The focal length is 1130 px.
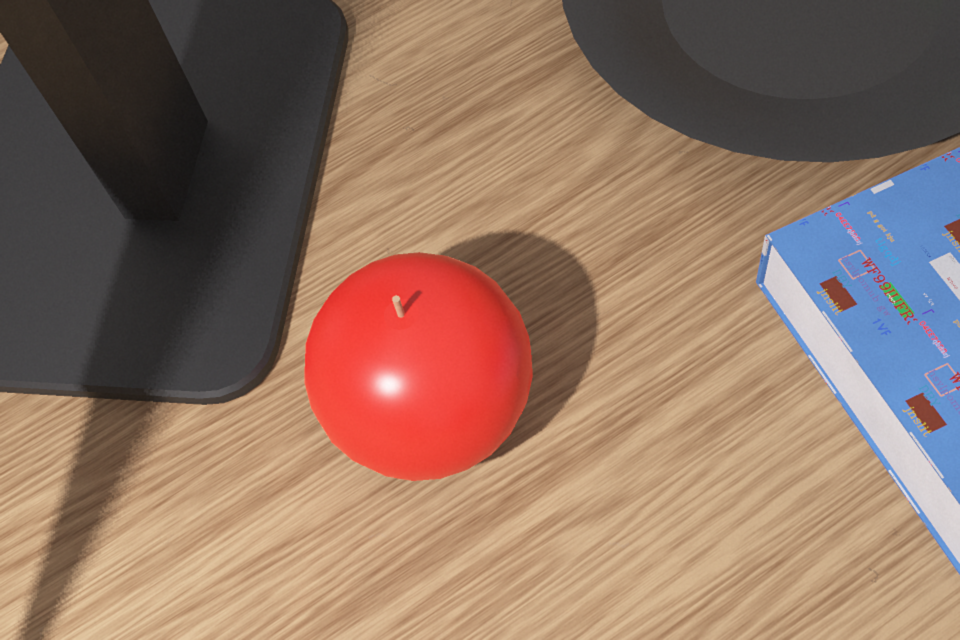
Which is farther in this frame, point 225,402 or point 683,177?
point 683,177

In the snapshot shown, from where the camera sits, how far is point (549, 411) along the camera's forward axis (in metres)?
0.44

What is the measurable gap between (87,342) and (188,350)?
44 millimetres

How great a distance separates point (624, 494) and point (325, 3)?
0.28m

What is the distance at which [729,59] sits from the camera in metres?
0.51

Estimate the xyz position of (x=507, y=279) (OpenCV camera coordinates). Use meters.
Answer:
(0.011, -0.017, 0.471)

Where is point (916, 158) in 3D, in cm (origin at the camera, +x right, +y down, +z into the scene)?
(18.5, -6.8, 47.9)

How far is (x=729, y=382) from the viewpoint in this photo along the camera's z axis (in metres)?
0.44

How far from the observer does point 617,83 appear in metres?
0.49

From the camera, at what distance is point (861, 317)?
0.41 metres

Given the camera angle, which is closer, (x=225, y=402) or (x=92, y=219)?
(x=225, y=402)

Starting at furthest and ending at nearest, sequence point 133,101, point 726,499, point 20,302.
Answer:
point 20,302, point 133,101, point 726,499

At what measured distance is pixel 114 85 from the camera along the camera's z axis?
0.43 m

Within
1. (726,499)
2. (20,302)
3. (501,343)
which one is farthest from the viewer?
(20,302)

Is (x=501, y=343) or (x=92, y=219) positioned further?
(x=92, y=219)

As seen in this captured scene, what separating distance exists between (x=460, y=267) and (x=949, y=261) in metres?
0.18

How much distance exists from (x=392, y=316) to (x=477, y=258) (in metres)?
0.10

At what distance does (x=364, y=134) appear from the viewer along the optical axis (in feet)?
1.70

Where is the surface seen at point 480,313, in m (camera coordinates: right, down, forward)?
(0.000, -0.002, 0.384)

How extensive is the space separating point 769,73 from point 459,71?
0.14 m

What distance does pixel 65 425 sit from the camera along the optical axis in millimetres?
460

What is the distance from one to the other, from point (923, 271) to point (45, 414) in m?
0.35

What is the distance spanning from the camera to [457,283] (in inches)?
15.33
